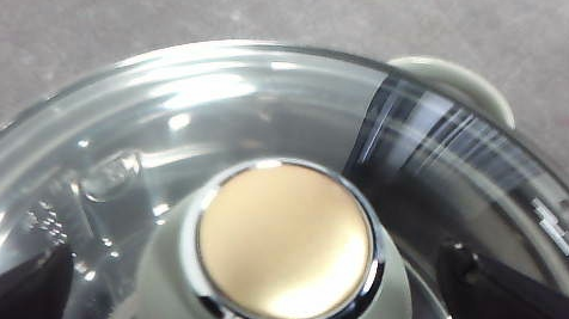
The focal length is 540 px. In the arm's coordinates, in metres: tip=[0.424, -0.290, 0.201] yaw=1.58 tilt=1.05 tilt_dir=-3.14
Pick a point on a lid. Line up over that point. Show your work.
Lid: pixel (90, 169)
Spot straight below the gripper: (257, 258)
Offset right in the image ≈ -0.065 m
Offset up in the image ≈ 0.069 m
Image right, in the arm's axes = (cos(yaw), sin(yaw)) = (cos(1.58), sin(1.58)) = (-0.009, 1.000)
Image up, in the arm's axes = (-sin(yaw), cos(yaw)) = (-1.000, -0.009)
Move = offset right × image right + offset up × image up = -0.065 × (-0.009, 1.000) + 0.069 × (-1.000, -0.009) = (-0.068, -0.066) m
New position = tip + move = (0.424, -0.290) + (-0.068, -0.066) = (0.356, -0.356) m
Length of the move = √((-0.068)² + (-0.066)²) = 0.095 m
Lined up before moving (within 0.02 m)? 0.095 ≥ 0.02, so no
